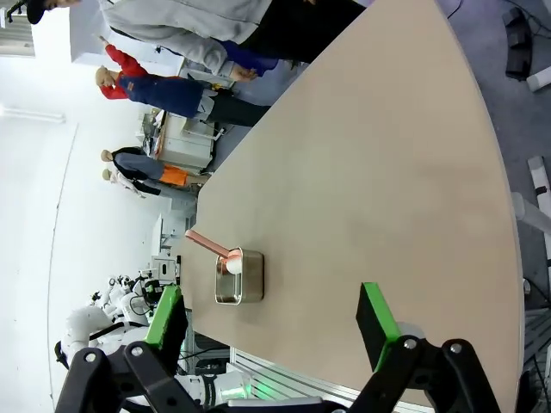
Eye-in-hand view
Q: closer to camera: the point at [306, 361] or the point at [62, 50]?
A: point at [306, 361]
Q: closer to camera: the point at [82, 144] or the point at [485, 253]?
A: point at [485, 253]
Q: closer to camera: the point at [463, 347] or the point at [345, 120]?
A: point at [463, 347]
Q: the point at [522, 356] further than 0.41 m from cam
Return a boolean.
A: False
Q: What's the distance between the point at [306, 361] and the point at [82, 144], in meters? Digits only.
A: 6.086
